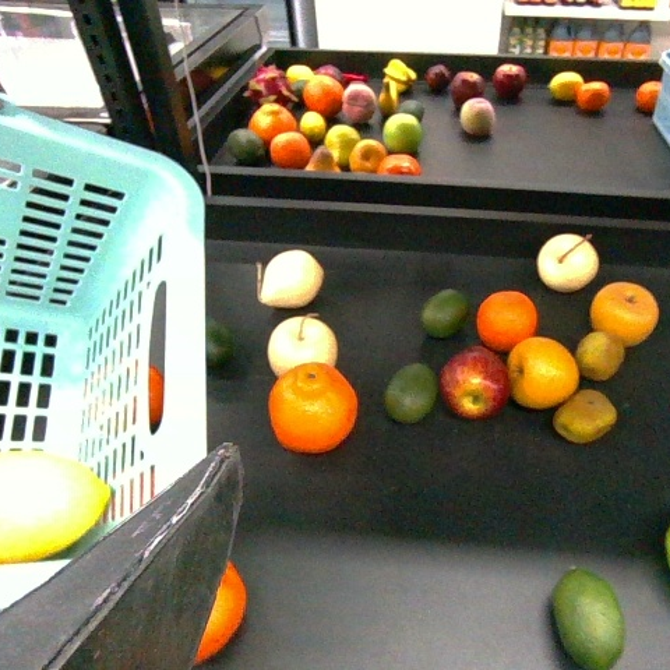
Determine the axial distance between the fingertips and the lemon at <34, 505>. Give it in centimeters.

17.2 centimeters along the approach axis.

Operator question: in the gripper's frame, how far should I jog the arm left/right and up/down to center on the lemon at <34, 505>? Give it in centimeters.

You'd move 25.0 centimeters to the left and 19.4 centimeters down.

